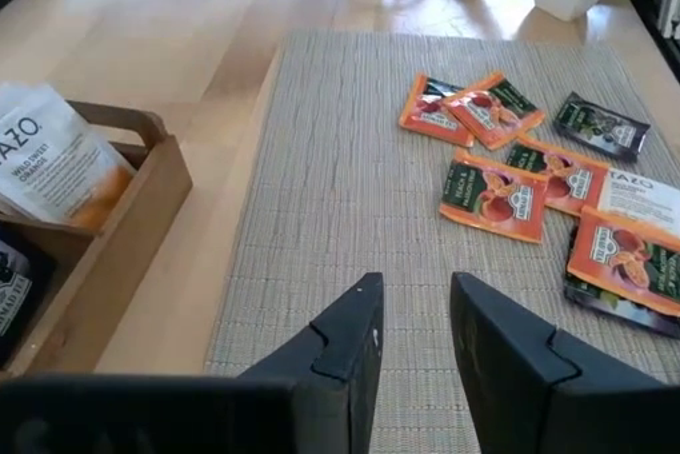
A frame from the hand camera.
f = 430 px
### I want a half-size crop that excludes the white TAZO packet seen at 23,151. Which half do I discard, left or right?
left

### Panning which way, left or right, would be sensible if you want the orange tea sachet seen at 494,192 centred in the shot?
right

### Looking from the camera, on which side of the orange tea sachet seen at 494,192 would you find the white TAZO packet seen at 23,151, left or right?
left

